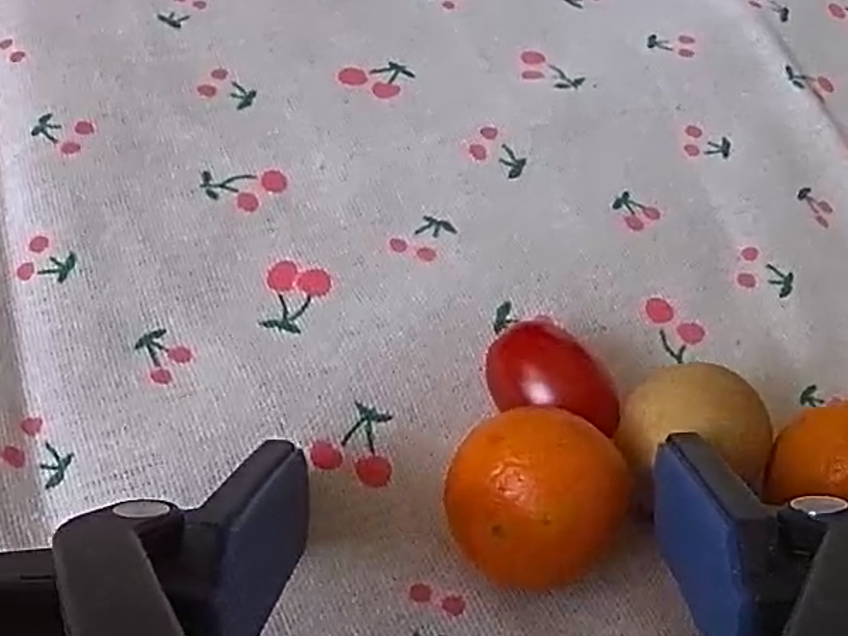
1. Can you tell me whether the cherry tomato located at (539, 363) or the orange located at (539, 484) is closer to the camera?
orange
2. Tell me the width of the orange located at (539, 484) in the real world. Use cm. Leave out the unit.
2.8
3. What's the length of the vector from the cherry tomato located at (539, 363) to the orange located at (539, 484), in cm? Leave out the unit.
3.0
